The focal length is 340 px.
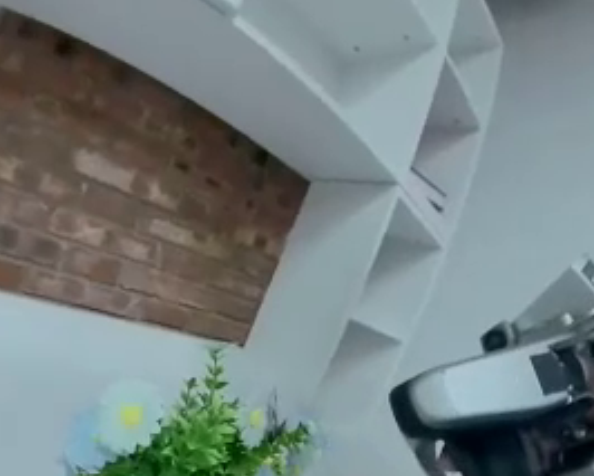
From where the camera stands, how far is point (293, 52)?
74.9cm

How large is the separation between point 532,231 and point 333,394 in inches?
28.00

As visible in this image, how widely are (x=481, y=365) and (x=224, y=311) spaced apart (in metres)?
0.723

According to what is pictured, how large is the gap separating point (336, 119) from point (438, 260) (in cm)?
47.6

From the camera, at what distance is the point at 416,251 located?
0.881 m

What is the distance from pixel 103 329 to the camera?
52.3 centimetres

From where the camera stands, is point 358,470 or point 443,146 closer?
point 358,470

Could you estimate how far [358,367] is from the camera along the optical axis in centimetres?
84.5

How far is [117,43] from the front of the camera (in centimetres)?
47.5

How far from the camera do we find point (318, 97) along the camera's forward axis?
0.494 meters

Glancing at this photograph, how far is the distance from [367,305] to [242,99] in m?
0.598

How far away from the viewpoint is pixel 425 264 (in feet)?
2.799

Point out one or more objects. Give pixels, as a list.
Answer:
- pot (186, 452)

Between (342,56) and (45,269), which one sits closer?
(45,269)

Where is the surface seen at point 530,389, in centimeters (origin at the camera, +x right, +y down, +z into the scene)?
(10.6, 5.9, 12.8)

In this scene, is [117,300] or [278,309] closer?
[117,300]

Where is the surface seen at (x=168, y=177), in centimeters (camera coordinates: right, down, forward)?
(-25.4, -13.0, 66.9)

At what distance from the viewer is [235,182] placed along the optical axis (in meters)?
0.776
